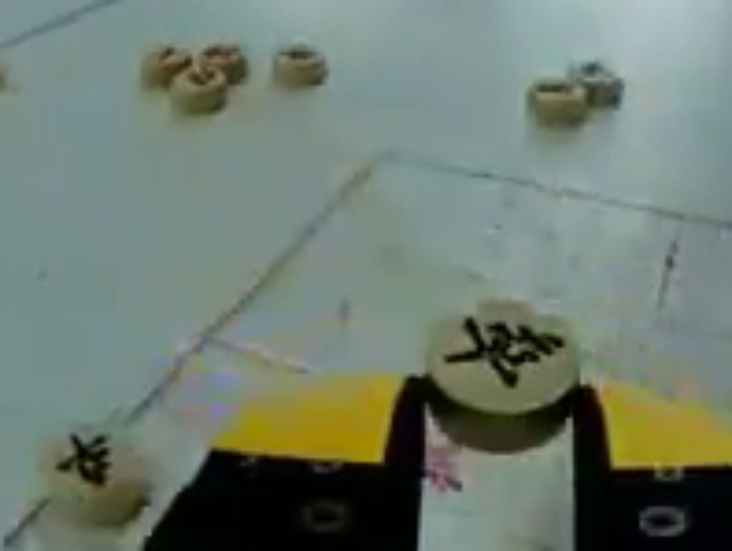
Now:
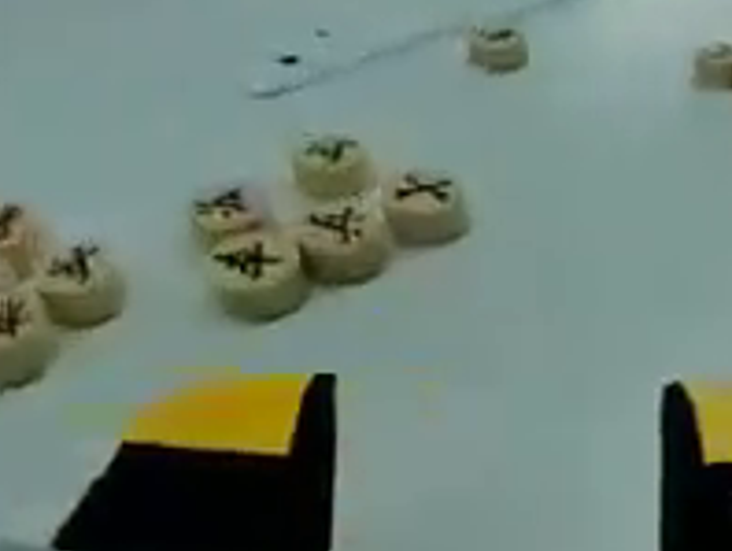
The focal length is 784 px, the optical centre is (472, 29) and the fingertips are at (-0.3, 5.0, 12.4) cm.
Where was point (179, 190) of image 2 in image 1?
out of view
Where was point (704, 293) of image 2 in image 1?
[88, 273]
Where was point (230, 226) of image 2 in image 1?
out of view
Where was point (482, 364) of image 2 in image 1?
out of view
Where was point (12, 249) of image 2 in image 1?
out of view
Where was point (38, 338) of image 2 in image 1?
out of view
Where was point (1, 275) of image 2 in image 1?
out of view
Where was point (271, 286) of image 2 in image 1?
out of view
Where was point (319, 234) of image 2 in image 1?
out of view
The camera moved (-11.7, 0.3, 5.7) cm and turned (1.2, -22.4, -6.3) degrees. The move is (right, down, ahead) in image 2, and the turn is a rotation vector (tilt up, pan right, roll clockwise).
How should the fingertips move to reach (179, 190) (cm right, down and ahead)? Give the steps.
Same point in image 1: out of view, so can't triangulate
Estimated depth ≈ 25.9 cm
Right of the camera ≈ -10.3 cm
Down from the camera ≈ 5.7 cm
Offset = (right, down, depth) - fingertips = (-10.3, 5.7, 25.9) - (-0.3, 5.0, 12.4) = (-10.0, 0.7, 13.5) cm
Would closing now pinch that exact spot? no
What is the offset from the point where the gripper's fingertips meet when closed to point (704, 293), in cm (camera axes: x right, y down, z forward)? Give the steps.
Same point in image 1: (88, 273)
Lens distortion: too large to triangulate
Estimated depth ≈ 20.8 cm
Right of the camera ≈ 6.6 cm
Down from the camera ≈ 7.5 cm
Offset = (right, down, depth) - fingertips = (6.6, 7.5, 20.8) - (-0.3, 5.0, 12.4) = (6.9, 2.5, 8.4) cm
Would closing now pinch that exact spot? no
